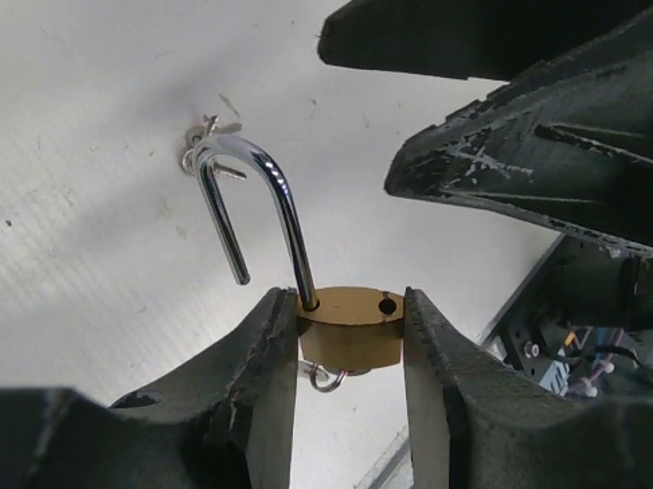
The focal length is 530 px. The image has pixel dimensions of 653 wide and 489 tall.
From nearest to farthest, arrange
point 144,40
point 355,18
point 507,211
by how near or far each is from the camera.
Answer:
point 507,211
point 355,18
point 144,40

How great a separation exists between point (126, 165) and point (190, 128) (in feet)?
0.125

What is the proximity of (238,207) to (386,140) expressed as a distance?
0.122m

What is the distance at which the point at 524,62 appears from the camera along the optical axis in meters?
0.180

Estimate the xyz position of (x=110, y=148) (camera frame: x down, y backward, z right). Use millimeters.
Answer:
(-44, -244, -98)

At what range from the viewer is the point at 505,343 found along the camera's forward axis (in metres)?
0.425

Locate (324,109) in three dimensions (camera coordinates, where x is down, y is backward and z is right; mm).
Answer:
(-82, -321, -1)

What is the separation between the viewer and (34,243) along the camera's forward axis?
8.82 inches

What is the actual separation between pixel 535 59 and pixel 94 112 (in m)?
0.188

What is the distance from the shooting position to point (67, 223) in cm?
23.2

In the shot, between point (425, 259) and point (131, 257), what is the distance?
0.202 metres

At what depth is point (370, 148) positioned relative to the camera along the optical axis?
34.3 cm

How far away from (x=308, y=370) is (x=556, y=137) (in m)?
0.222

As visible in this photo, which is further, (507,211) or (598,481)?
(507,211)

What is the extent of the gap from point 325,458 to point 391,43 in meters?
0.240

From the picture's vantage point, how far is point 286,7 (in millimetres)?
307

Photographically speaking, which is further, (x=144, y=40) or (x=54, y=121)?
(x=144, y=40)

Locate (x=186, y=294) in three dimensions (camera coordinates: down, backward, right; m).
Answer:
(0.025, -0.263, -0.069)

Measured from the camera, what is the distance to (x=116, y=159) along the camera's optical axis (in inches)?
9.65

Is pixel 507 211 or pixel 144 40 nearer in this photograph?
pixel 507 211

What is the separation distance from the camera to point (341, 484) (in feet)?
1.038

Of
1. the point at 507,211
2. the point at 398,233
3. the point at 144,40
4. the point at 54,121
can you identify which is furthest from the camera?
the point at 398,233

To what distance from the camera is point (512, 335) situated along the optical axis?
42.3cm
